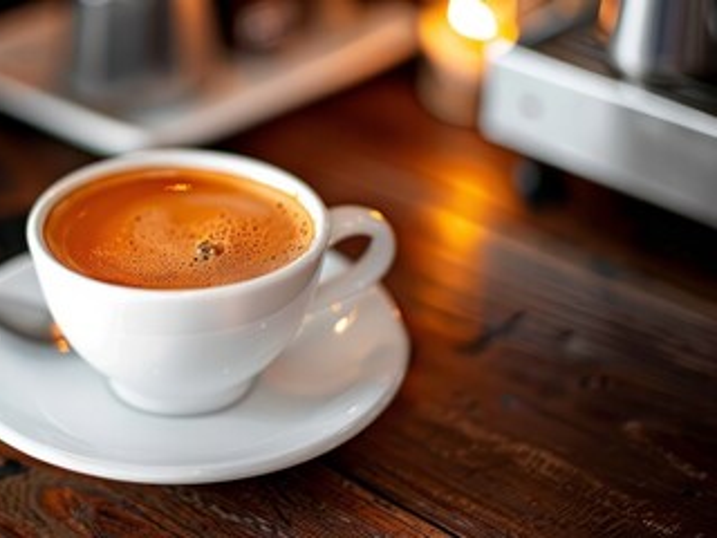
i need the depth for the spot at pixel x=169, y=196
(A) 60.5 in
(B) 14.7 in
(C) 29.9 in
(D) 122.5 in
C
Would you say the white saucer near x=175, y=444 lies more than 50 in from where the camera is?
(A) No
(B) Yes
A
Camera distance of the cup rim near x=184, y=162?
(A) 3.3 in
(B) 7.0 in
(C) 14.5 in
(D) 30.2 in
D
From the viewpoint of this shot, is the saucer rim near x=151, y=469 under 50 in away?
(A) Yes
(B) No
A
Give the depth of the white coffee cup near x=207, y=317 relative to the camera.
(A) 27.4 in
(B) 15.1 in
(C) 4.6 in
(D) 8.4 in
A
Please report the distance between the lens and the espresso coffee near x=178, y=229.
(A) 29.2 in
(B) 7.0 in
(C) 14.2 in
A
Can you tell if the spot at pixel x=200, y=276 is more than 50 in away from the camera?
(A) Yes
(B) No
B
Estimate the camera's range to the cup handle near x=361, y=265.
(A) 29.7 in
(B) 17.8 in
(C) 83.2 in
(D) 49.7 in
A
